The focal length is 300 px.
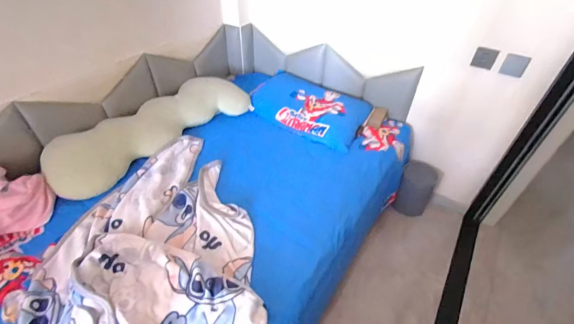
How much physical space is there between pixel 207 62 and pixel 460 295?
1597mm

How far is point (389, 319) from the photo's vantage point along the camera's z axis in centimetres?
116.8

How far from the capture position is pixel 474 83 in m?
1.179

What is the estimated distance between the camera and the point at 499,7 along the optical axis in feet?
3.393

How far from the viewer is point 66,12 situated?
0.940 m

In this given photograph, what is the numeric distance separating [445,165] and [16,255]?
5.411ft

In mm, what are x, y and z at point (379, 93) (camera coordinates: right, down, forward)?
(450, -334, 1437)

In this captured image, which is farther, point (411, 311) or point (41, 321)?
point (411, 311)

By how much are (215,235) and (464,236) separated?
3.889ft

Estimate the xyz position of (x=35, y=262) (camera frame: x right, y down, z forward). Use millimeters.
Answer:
(-714, 286, 841)

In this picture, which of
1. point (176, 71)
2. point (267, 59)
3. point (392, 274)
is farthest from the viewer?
point (267, 59)

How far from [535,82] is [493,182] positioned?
18.47 inches

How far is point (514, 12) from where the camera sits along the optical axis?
1013 millimetres

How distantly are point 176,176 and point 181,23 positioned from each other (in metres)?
0.701

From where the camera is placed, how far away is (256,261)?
0.941 metres

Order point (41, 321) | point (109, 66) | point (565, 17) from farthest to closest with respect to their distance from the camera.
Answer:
point (109, 66) → point (565, 17) → point (41, 321)

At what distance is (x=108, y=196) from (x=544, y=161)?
1.675 metres

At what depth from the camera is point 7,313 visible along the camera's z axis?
732 millimetres

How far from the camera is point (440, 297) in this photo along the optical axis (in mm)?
1231

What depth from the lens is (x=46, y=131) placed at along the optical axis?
108.1 cm

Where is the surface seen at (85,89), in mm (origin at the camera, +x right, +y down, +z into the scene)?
(-760, -271, 1118)

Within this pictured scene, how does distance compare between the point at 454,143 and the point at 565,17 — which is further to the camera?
the point at 454,143

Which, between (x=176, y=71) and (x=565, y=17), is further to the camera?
(x=176, y=71)
